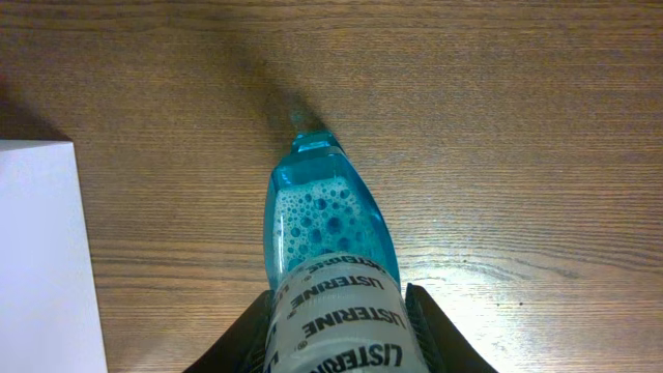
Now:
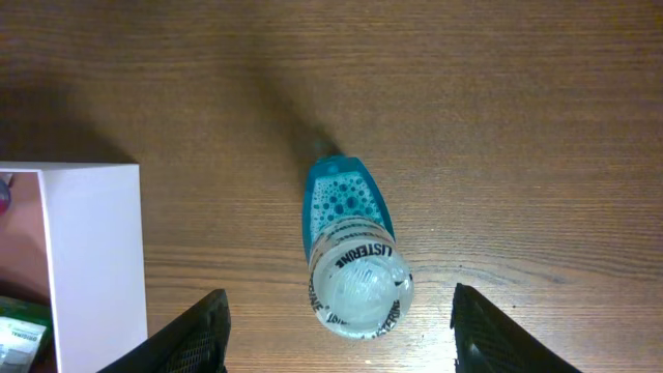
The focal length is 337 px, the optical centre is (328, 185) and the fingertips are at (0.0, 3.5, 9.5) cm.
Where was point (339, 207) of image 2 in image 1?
[315, 233]
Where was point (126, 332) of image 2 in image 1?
[72, 353]
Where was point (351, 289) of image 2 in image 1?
out of view
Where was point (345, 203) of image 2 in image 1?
[324, 227]
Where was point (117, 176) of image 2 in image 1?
[46, 158]
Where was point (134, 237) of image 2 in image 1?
[73, 235]
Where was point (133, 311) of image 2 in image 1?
[79, 323]
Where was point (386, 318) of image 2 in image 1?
out of view
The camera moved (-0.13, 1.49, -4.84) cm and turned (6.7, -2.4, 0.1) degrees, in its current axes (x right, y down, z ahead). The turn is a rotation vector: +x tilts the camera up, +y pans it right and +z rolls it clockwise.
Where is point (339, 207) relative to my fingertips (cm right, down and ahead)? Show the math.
In image 1: (315, 233)
Lens distortion: small
Corrected for the turn = (315, 233) rotated by (-6.7, 2.4, -0.1) degrees = (329, 274)
Shift in y = 274 - 207 = 67 px
Pixels from centre = 274 - 185 = 89 px
Depth = (focal length × move down - pixels from centre × move ahead) / shift = (337 × 1.49 - 89 × (-4.84)) / 67 = (502.13 - (-430.76)) / 67 = 932.89 / 67 = 13.9 cm
Right of the camera = (x - centre x) × depth / focal length = (339 - 328) × 13.9 / 337 = 0.5 cm
Down from the camera = (y - centre y) × depth / focal length = (207 - 185) × 13.9 / 337 = 0.9 cm
Offset = (right, down, depth) - fingertips = (0.5, 0.9, 13.9) - (0.0, 3.5, 9.5) = (0.5, -2.6, 4.4) cm
Between the fingers? no
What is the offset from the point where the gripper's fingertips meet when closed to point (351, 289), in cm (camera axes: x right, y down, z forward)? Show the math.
In image 1: out of view, so can't triangulate
Depth ≈ 9.8 cm
Right of the camera = (x - centre x) × depth / focal length = (351 - 328) × 9.8 / 337 = 0.7 cm
Down from the camera = (y - centre y) × depth / focal length = (289 - 185) × 9.8 / 337 = 3.0 cm
Offset = (right, down, depth) - fingertips = (0.7, 3.0, 9.8) - (0.0, 3.5, 9.5) = (0.7, -0.5, 0.3) cm
Between the fingers? yes
